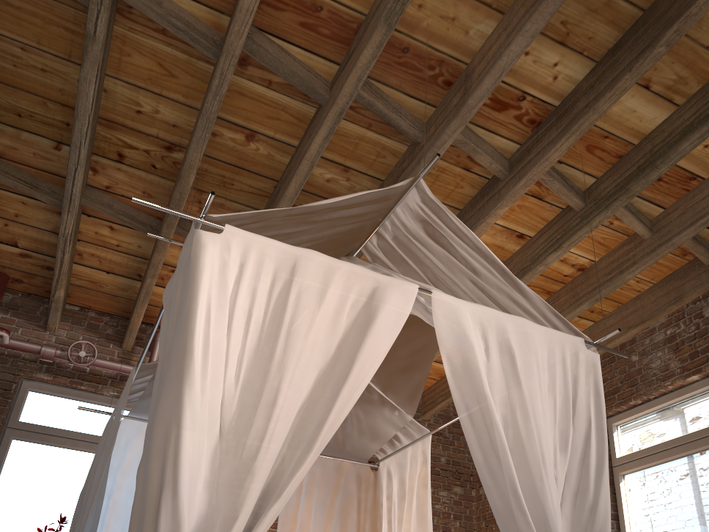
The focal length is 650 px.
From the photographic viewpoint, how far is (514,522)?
224 centimetres

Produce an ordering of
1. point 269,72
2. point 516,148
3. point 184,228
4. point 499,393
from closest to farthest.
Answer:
point 499,393 → point 269,72 → point 516,148 → point 184,228

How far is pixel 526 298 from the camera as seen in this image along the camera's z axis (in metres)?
2.90

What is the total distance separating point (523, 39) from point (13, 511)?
4612 mm

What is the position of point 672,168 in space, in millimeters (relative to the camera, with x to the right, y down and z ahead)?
(1939, -592, 3943)

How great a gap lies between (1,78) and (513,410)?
3233 millimetres

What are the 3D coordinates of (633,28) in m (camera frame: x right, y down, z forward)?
(1.35, -1.14, 3.19)

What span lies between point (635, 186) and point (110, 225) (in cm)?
346

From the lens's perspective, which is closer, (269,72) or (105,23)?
(105,23)

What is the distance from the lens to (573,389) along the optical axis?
2.65m

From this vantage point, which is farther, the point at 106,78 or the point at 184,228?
the point at 184,228

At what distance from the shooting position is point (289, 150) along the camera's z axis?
13.1ft

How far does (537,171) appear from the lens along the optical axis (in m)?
3.66

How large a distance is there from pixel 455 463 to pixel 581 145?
145 inches

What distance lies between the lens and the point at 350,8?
10.6ft

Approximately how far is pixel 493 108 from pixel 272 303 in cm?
203

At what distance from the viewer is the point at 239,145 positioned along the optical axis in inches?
157

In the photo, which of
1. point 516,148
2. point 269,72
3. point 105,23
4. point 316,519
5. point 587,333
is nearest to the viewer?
point 105,23

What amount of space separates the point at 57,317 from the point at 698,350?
15.7 feet

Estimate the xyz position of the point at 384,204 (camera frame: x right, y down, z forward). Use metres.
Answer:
(0.13, -0.28, 2.96)

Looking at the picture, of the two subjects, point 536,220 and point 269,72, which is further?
point 536,220

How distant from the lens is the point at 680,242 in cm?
408

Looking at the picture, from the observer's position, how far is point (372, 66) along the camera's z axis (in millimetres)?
3179
